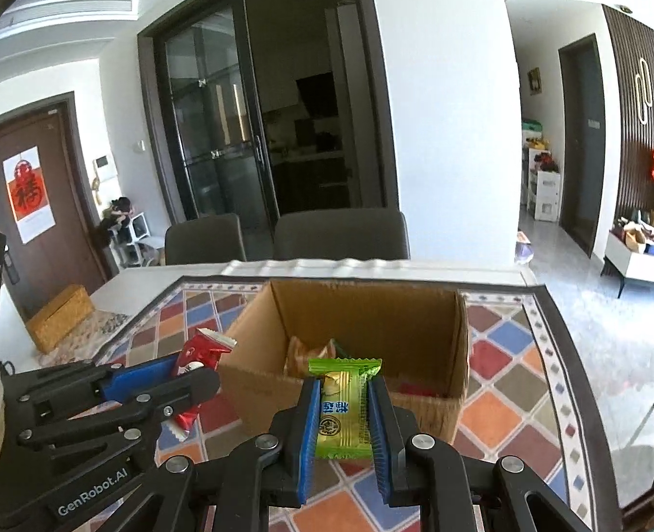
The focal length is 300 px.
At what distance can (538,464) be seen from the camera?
21.2cm

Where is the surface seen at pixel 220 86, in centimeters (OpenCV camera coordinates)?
(-64.3, -109.7, 148.4)

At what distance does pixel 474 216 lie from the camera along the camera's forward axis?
1.287 m

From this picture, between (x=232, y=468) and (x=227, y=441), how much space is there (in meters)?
0.334

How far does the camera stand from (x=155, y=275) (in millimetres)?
923

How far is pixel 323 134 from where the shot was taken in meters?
3.401

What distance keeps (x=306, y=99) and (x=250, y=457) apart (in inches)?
149.62

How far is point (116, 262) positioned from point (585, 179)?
4.396m

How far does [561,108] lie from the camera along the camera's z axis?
7.054 ft

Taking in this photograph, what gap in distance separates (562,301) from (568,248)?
105.5 cm

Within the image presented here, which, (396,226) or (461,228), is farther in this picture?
(461,228)

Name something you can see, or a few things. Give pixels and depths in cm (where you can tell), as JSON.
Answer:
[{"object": "green snack packet", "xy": [344, 407], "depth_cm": 10.3}, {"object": "open cardboard box", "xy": [460, 339]}]

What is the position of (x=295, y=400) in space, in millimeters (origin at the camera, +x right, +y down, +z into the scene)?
(-27, 110, 228)

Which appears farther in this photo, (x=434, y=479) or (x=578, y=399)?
(x=578, y=399)

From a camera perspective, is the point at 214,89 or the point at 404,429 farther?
the point at 214,89

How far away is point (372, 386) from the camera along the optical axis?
101 mm

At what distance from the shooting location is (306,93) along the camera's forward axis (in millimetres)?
3189

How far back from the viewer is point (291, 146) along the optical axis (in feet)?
11.644
